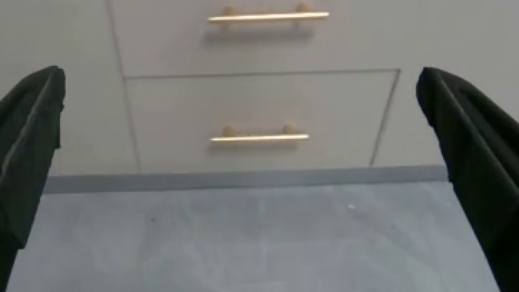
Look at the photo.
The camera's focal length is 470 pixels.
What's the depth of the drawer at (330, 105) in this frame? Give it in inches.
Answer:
Somewhere near 28.1 inches.
